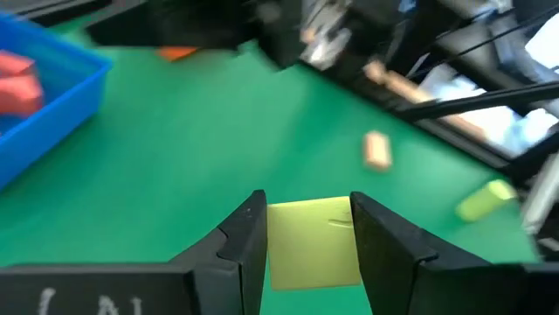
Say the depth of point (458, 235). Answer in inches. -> 14.6
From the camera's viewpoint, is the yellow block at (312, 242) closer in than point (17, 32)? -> Yes.
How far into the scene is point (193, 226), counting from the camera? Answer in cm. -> 25.3
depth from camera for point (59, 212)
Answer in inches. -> 8.7
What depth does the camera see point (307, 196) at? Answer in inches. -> 12.7
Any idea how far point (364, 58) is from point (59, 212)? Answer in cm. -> 47.1
